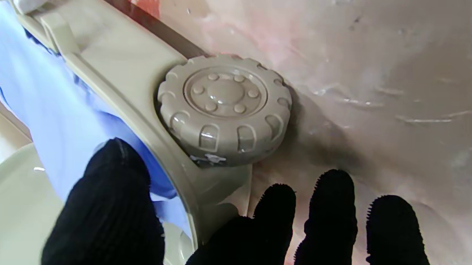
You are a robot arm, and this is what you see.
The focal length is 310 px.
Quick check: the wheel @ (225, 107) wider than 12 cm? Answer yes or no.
no

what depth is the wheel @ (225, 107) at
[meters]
~0.113 m

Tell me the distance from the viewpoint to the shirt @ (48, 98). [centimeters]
~15.1 cm

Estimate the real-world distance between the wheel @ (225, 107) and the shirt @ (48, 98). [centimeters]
~9.4 cm

